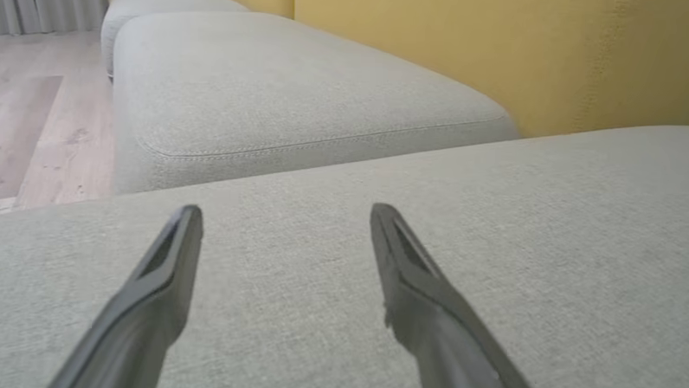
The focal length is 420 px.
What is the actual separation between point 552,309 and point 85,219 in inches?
10.34

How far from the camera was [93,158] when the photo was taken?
111.7 centimetres

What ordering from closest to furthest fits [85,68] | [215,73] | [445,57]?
[215,73]
[445,57]
[85,68]

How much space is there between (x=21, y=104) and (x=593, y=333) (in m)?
1.895

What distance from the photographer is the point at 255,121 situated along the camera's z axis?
0.493 m

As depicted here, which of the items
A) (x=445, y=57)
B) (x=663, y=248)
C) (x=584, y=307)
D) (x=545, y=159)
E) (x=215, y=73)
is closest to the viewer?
(x=584, y=307)

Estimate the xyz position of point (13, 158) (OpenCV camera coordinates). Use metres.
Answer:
(-0.939, -0.100, 1.074)

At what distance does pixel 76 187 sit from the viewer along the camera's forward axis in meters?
0.976

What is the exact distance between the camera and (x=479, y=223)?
26.8 centimetres

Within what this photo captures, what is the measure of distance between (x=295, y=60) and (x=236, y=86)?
0.582ft

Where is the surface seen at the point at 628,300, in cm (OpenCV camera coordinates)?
(13.3, 5.0, 21.5)

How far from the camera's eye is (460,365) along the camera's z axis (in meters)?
0.069

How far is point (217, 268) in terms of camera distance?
21.1 cm

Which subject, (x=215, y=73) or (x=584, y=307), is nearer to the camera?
(x=584, y=307)

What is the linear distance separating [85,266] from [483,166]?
0.961 feet

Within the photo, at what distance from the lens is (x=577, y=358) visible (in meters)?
0.181

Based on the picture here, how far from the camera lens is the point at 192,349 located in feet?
0.537

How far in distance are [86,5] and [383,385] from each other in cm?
359.9

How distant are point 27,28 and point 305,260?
141.20 inches

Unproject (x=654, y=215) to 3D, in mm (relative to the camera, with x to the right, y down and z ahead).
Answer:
(198, 14, 295)

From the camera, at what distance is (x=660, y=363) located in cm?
18.3

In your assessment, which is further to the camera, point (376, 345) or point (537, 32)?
point (537, 32)
